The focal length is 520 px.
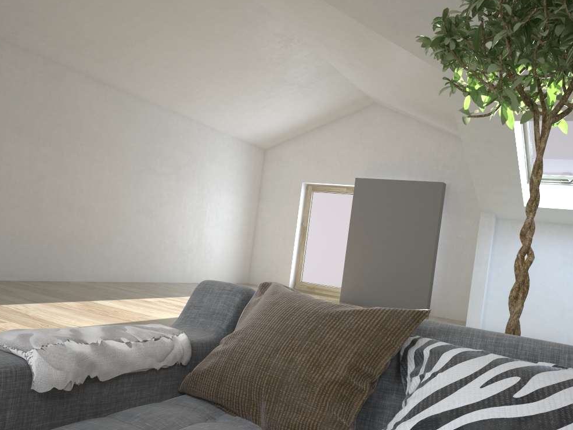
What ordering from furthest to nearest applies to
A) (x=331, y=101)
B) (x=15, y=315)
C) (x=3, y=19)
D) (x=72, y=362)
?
1. (x=331, y=101)
2. (x=3, y=19)
3. (x=15, y=315)
4. (x=72, y=362)

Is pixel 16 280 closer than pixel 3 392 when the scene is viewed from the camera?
No

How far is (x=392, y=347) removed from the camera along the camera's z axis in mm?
1162

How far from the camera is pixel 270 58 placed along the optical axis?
7.63 meters

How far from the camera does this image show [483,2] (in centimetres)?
155

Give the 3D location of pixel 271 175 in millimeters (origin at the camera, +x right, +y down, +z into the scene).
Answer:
(-298, -801, 10654)

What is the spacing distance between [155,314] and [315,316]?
14.1 ft

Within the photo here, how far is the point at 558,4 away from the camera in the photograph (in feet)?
5.04

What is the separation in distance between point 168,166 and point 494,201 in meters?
5.07

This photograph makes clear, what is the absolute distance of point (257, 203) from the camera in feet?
35.2

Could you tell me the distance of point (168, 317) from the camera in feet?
16.8

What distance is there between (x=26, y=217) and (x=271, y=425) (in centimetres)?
639

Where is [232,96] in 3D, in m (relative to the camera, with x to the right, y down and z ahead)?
(-0.85, -1.87, 8.48)

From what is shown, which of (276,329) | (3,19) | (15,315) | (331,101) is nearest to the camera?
(276,329)

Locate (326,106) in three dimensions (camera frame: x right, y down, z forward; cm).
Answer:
(73, -193, 939)

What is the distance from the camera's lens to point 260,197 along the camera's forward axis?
10.7m

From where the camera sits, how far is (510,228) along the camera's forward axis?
728 cm

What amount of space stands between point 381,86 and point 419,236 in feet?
8.26

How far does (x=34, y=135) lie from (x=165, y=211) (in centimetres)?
239

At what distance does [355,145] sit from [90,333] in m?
8.83

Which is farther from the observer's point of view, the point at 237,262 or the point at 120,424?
the point at 237,262

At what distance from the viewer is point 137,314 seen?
5.07m

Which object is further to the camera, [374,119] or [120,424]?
[374,119]
